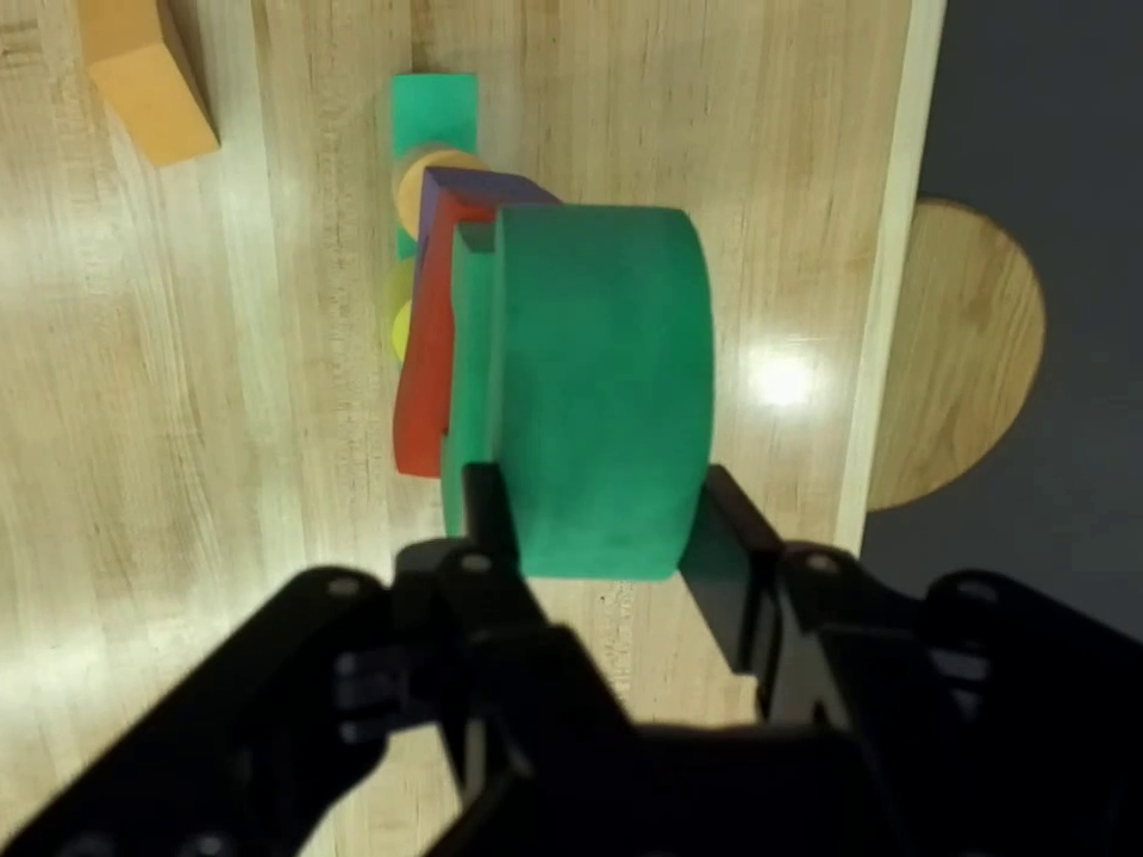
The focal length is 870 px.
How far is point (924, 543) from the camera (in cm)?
113.7
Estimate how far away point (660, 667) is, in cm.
62.9
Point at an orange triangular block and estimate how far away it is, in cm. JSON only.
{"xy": [149, 88], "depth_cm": 42.1}
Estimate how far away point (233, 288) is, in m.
0.498
